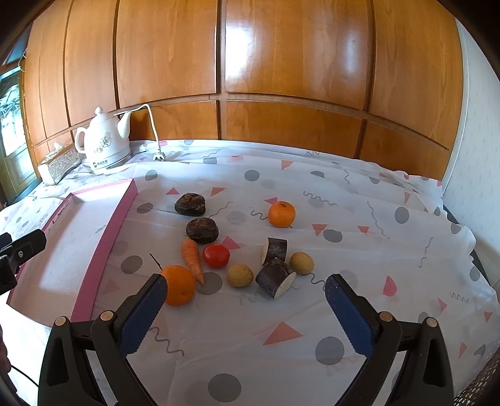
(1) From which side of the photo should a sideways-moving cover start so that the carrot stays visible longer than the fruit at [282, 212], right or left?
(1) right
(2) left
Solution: (1) right
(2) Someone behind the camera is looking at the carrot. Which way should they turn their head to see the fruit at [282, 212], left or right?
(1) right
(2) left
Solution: (1) right
